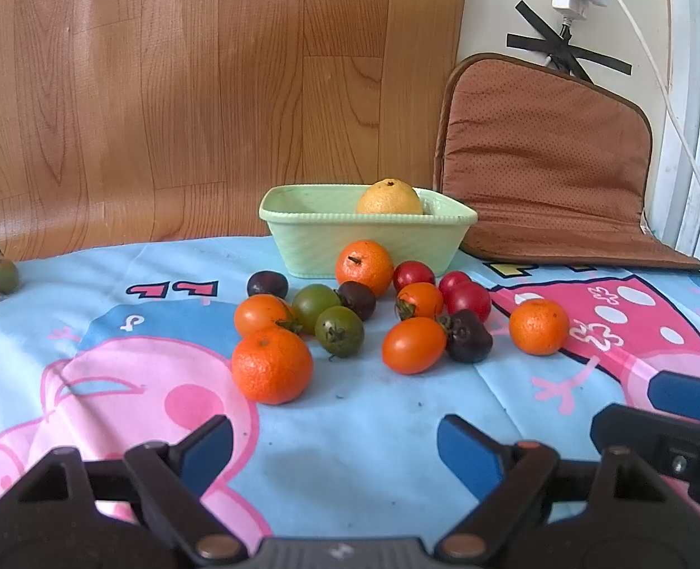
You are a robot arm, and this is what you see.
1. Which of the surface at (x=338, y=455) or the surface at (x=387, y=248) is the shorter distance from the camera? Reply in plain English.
The surface at (x=338, y=455).
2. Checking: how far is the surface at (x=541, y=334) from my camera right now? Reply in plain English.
8.6 in from the camera.
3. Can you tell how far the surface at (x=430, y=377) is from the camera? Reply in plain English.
Roughly 8.3 in from the viewpoint.
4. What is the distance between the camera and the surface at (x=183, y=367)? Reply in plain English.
About 8.3 in from the camera.
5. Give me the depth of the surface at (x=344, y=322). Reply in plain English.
It's roughly 8.7 in from the lens.
